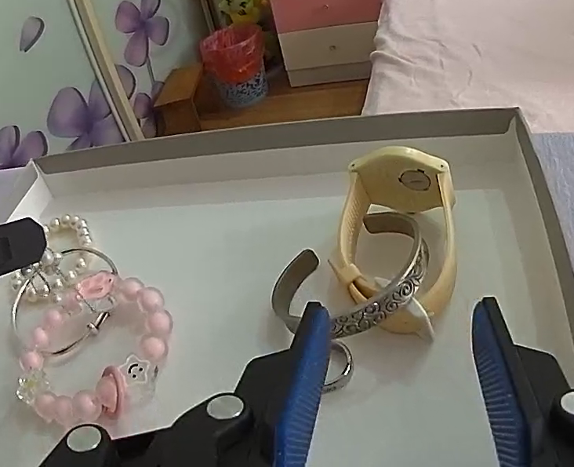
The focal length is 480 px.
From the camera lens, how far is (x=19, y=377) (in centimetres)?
20.7

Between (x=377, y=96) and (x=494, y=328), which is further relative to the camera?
(x=377, y=96)

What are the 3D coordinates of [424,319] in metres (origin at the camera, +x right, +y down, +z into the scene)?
(0.048, 0.032, 0.167)

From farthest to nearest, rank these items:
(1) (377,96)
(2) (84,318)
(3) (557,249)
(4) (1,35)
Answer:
(4) (1,35)
(1) (377,96)
(2) (84,318)
(3) (557,249)

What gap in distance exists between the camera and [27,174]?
12.52 inches

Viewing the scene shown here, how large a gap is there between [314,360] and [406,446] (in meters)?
0.075

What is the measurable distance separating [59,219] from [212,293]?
145 mm

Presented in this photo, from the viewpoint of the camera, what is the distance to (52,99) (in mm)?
1306

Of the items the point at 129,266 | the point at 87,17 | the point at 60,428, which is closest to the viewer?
the point at 60,428

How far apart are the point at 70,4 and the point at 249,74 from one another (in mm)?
785

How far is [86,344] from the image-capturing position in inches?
8.90

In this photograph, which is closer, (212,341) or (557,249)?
(557,249)

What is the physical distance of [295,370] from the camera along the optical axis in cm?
9.4

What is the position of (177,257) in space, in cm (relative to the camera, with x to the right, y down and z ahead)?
(-5.9, 1.3, 25.5)

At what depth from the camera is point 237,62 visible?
71.03 inches

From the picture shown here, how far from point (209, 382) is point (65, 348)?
86mm

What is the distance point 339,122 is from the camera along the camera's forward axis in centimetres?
25.2

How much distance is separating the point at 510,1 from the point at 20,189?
1304 millimetres

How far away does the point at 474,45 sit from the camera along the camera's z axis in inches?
38.84

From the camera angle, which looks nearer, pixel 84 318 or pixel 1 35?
pixel 84 318

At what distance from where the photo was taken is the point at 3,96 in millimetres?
1123

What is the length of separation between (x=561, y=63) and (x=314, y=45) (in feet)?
3.728

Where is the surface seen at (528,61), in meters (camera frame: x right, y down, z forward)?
(0.504, -0.368, 0.890)
